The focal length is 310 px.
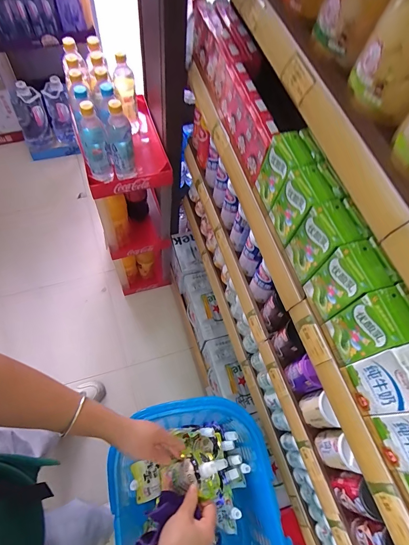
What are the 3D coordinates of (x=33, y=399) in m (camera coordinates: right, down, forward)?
(-0.216, 0.161, 0.350)

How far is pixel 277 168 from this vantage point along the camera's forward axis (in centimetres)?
48.6

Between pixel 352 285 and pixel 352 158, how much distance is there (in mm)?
180

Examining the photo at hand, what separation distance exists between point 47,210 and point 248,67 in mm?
1467

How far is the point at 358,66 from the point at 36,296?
1490mm

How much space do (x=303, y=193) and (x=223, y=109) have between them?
0.306 meters

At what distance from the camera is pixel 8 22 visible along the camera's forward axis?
1.378 m

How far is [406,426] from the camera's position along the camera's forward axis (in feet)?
1.094

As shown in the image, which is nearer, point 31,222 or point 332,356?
point 332,356

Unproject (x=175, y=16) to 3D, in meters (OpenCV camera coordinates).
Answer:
(-0.069, -0.537, 0.724)

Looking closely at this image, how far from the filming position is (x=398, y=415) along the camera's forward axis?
1.120ft

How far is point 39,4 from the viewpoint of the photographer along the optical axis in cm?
143.6

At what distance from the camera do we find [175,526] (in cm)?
40.3

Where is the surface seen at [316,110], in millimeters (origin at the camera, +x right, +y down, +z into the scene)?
(145, -209, 448)

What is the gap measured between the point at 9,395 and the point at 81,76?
0.787 metres

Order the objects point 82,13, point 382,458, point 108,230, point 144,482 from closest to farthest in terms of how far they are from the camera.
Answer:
point 382,458 → point 144,482 → point 108,230 → point 82,13

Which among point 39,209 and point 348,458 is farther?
point 39,209

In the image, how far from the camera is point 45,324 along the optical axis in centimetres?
141.3

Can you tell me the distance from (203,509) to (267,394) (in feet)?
1.135

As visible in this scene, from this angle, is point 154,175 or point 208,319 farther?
point 208,319

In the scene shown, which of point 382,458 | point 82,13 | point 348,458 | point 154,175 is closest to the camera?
point 382,458

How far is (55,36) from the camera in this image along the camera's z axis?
1509 millimetres

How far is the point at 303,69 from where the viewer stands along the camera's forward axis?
44.9 cm
